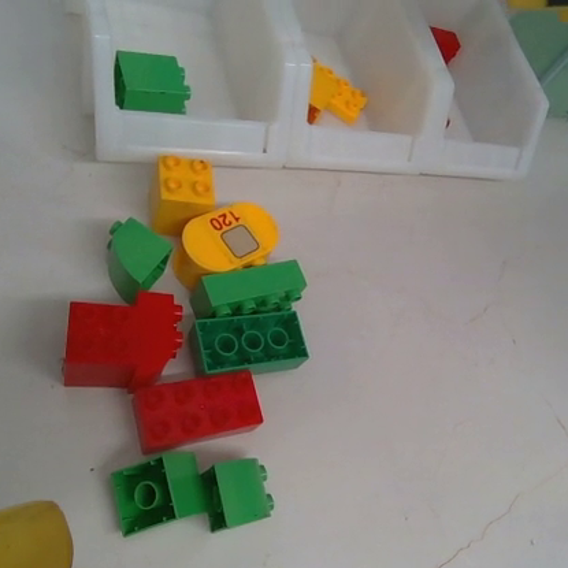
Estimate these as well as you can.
**Moving your eyes upward from the bottom of the picture, which do you hit first: the yellow lego at (231, 238) or the green brick at (259, 342)?**
The green brick.

**Discarding the one that sits lower in the picture, which of the yellow lego at (231, 238) or the green brick at (259, 342) is kept?**
The yellow lego.

